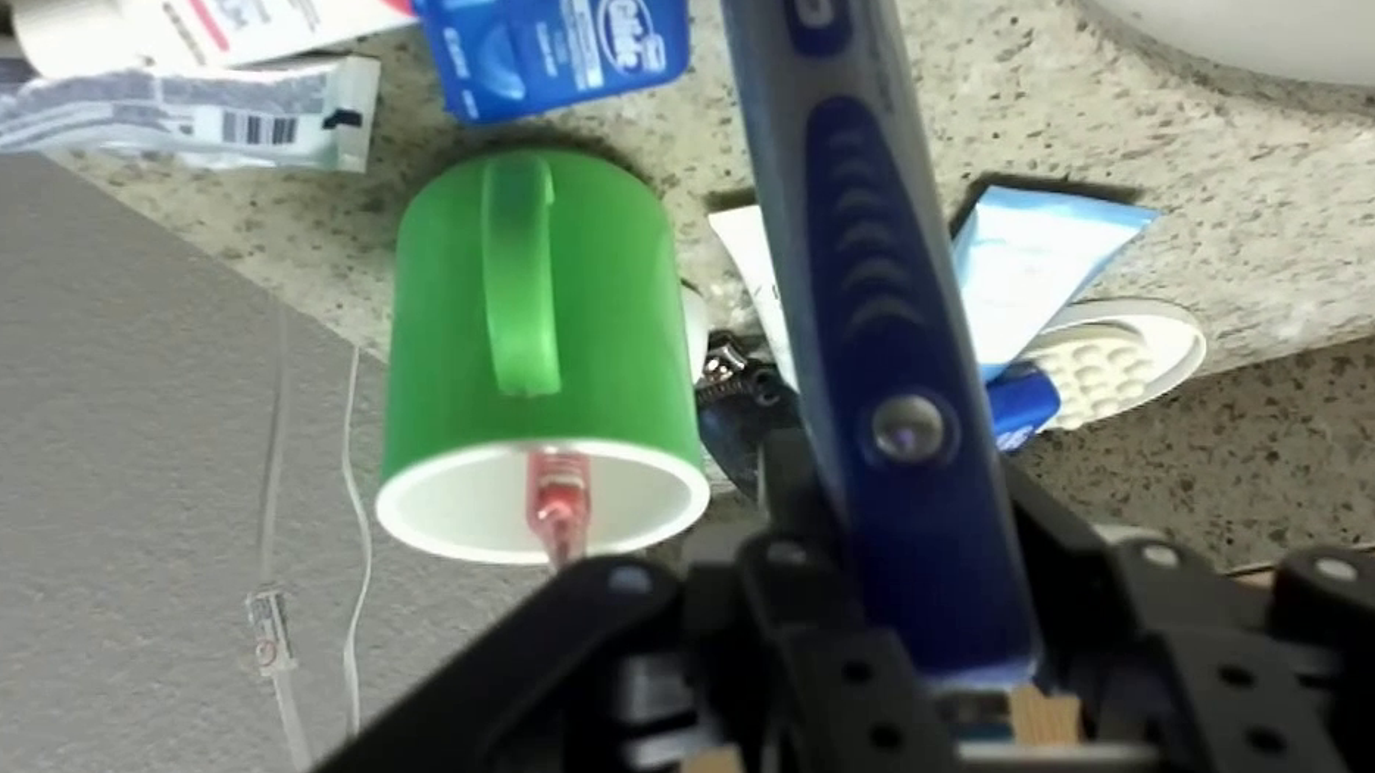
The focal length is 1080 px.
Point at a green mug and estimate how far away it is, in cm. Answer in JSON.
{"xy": [536, 340], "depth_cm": 21.0}
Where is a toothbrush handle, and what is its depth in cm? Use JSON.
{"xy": [894, 413], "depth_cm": 13.7}
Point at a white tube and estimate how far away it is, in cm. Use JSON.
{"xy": [281, 115], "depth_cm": 22.9}
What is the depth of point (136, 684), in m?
0.647
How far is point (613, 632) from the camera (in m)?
0.110
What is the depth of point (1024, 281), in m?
0.319
